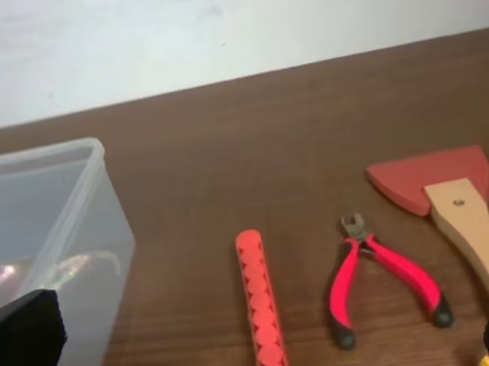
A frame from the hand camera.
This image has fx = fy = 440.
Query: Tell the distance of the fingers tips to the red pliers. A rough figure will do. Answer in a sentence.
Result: The distance from the fingertips to the red pliers is 9 inches.
